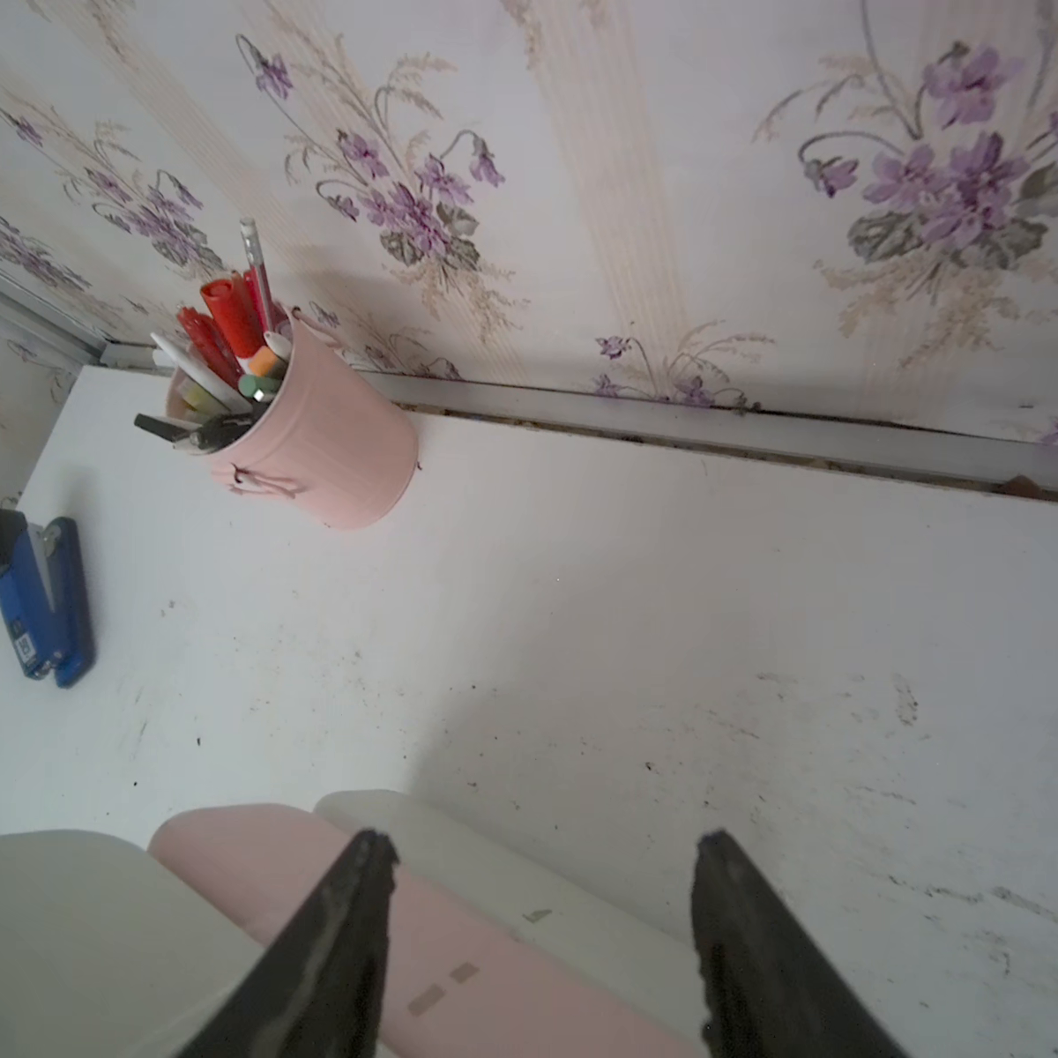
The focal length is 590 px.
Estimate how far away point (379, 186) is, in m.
0.29
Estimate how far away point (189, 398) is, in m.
0.33
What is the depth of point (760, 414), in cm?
33.2
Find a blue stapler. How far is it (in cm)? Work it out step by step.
Position in the image: (26, 556)
Opposite edges: (23, 515), (46, 674)
Apparent size = √((46 - 23)² + (674 - 515)²) = 161 px
Real size ≈ 13.3 cm
Distance from the camera = focal length × real size / apparent size = 590 × 13.3 / 161 = 48.7 cm
